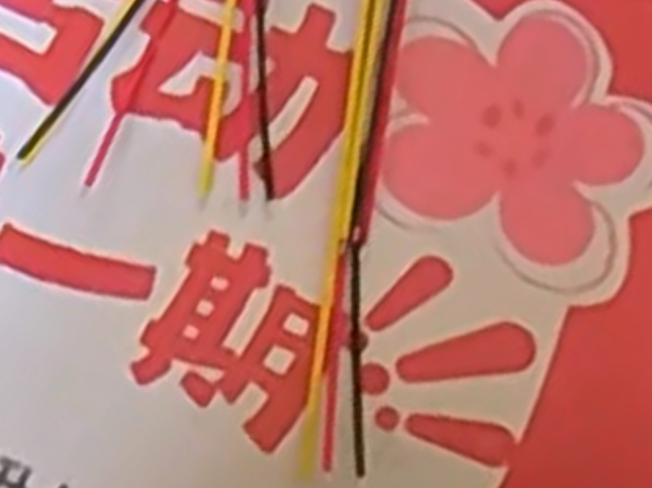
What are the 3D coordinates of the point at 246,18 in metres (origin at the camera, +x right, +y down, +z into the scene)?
(-0.009, -0.026, 0.170)

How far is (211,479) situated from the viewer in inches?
5.89

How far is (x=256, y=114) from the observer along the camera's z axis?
0.164 metres

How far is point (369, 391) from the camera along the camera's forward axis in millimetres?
152

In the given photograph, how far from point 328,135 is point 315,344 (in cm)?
2.5

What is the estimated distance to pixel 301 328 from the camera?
0.155 metres

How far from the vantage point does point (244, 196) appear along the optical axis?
0.528ft

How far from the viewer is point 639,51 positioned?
17.1cm

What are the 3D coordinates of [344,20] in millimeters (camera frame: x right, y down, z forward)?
(2, -26, 170)

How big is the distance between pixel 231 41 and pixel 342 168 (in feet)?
0.066

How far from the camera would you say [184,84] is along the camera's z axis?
0.547 ft

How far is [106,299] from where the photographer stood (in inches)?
6.20

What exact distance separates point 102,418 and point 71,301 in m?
0.013

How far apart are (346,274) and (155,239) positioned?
2.1 cm

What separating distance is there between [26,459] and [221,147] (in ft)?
0.128

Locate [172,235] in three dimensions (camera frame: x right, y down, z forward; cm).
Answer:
(-1.6, -0.1, 15.9)

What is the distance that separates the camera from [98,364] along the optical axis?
0.155 meters
